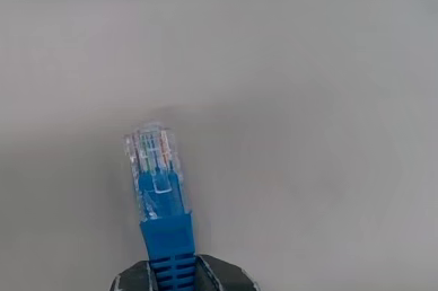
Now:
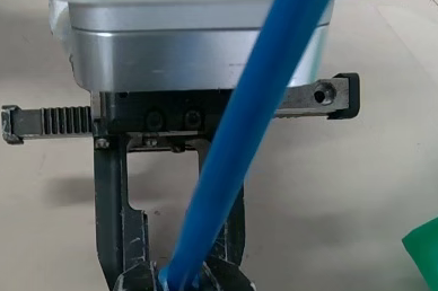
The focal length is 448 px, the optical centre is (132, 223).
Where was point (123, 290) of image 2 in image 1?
on the gripper
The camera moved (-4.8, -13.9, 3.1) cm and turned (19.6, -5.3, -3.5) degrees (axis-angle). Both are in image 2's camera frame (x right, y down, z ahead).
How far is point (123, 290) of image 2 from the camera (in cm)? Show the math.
In image 1: it moves with the camera, so can't triangulate
Depth ~ 7.7 cm
